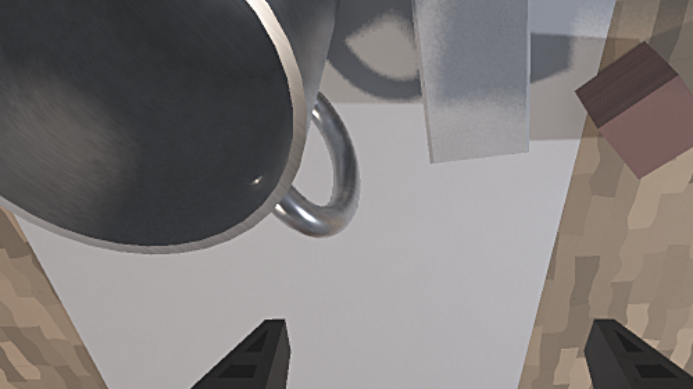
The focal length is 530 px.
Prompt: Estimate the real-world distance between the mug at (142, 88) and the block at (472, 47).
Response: 11.9 cm

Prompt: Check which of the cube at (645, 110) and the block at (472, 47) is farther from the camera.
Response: The cube

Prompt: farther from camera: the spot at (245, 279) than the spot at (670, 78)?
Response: Yes

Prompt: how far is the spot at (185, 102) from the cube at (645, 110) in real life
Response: 17.3 cm

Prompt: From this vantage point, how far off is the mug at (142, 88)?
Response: 20.0 cm

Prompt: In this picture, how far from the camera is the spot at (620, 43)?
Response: 21.1 cm

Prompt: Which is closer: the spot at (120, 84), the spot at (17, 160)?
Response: The spot at (17, 160)

